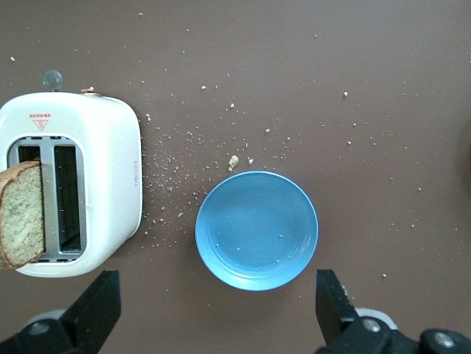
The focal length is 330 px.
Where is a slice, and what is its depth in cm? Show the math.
Pixel: (10, 222)
Endpoints: (8, 168), (13, 268)
Span in the image = sqrt((13 - 8)^2 + (268 - 168)^2) = 100 px
Physical span ≈ 10.2 cm
Distance from the camera = focal length * physical span / span in the image = 330 * 10.2 / 100 = 33.7 cm
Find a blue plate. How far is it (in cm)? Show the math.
Pixel: (257, 228)
Endpoints: (195, 231), (317, 231)
Span in the image = 317 - 195 = 122 px
Physical span ≈ 19.6 cm
Distance from the camera = focal length * physical span / span in the image = 330 * 19.6 / 122 = 53.0 cm
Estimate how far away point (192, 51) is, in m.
0.530
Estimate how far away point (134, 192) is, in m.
0.496
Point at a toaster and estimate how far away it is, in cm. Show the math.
Pixel: (83, 136)
Endpoints: (63, 92), (75, 275)
Span in the image = sqrt((75 - 63)^2 + (275 - 92)^2) = 183 px
Physical span ≈ 21.4 cm
Distance from the camera = focal length * physical span / span in the image = 330 * 21.4 / 183 = 38.6 cm
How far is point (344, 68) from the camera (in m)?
0.537
